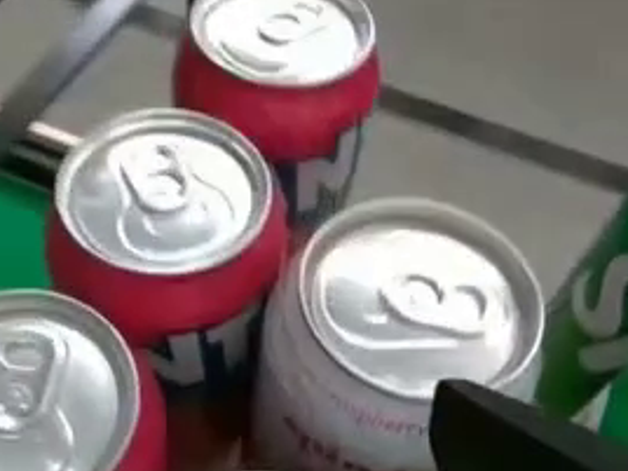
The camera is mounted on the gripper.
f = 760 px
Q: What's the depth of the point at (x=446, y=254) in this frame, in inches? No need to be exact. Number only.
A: 7
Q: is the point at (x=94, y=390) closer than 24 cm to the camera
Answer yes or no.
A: yes
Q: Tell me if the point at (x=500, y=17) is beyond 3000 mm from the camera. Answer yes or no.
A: no
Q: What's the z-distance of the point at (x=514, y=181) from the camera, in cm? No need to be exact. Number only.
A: 161
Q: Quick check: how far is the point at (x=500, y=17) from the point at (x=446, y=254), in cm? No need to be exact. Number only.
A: 184
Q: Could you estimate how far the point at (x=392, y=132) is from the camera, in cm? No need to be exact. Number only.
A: 165
